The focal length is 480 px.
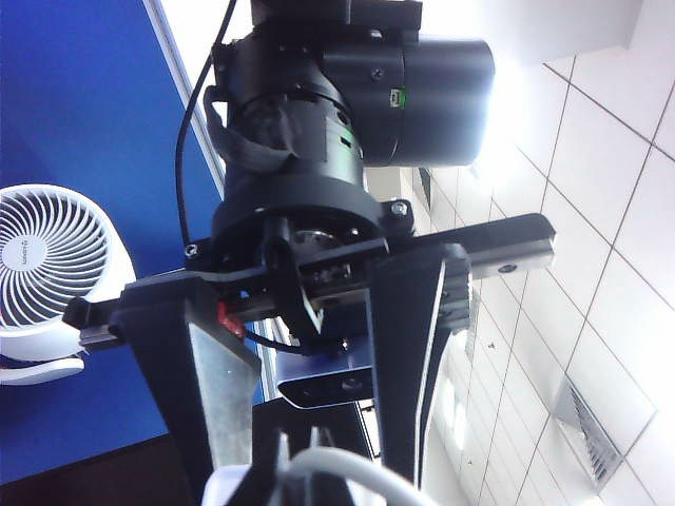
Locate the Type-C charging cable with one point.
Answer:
[353, 466]

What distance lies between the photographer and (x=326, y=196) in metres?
0.165

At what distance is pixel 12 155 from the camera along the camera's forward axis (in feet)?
2.011

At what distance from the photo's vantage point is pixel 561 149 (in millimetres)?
2390

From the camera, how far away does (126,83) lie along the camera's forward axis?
58.1cm

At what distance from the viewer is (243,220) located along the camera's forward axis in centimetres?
16.5

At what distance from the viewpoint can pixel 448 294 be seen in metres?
0.152

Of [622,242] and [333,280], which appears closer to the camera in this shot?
[333,280]

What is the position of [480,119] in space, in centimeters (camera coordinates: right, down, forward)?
(6.2, -5.9, 21.6)

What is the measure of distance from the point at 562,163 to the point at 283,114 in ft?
8.277

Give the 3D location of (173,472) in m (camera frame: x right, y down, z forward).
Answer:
(-0.150, 0.196, 0.427)

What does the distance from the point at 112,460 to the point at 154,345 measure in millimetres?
374

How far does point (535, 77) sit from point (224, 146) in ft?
8.650

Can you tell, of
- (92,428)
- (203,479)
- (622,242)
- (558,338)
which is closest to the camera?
(203,479)

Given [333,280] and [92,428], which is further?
[92,428]

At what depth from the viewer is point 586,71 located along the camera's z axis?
2.079 metres

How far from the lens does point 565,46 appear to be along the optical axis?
183.3 centimetres

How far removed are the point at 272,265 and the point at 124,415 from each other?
0.539 metres
